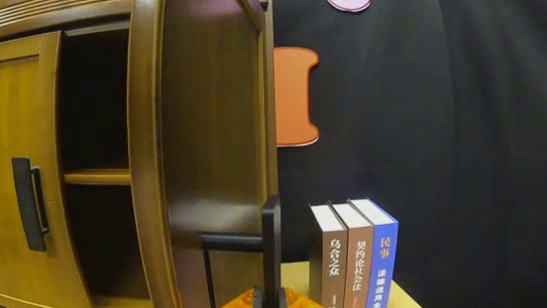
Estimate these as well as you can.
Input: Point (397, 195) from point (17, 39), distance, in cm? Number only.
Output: 108.0
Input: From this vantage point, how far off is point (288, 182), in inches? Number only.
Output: 39.1
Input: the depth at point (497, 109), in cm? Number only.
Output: 76.8
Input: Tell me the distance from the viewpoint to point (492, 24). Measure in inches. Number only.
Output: 28.9
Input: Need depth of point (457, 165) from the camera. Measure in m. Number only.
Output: 0.952
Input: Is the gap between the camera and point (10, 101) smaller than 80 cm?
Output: yep
